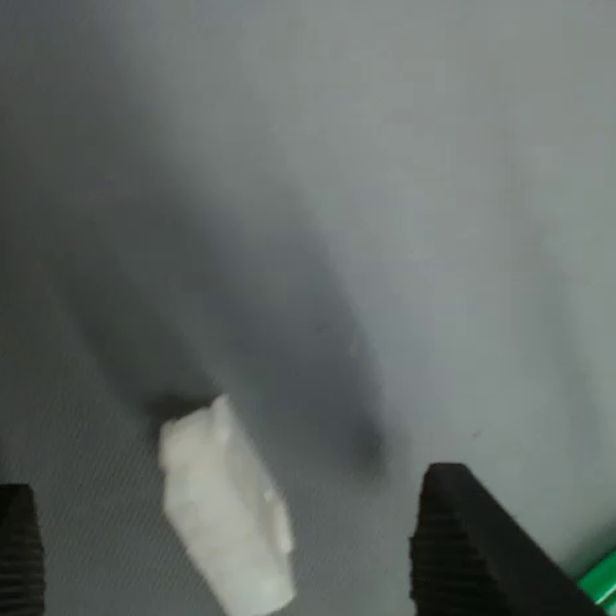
<question>In the real world, how wide is the white terminal?</question>
<answer>30 millimetres</answer>
<question>Please tell me whether the green lid or the white terminal is farther from the camera.</question>
<answer>The green lid</answer>
